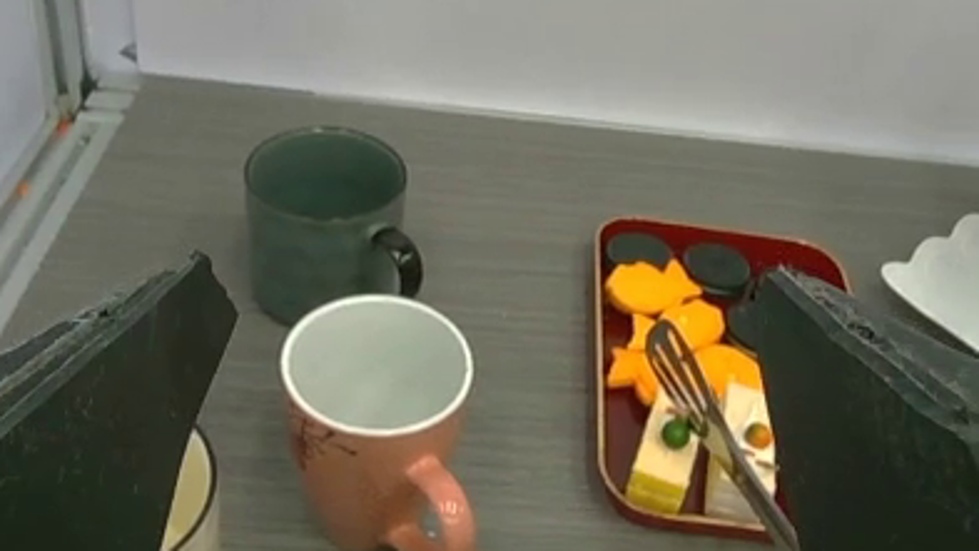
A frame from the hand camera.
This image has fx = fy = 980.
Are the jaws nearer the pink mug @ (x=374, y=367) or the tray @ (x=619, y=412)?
The pink mug
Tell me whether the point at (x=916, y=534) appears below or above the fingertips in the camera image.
Below
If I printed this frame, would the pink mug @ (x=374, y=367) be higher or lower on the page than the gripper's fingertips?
Lower
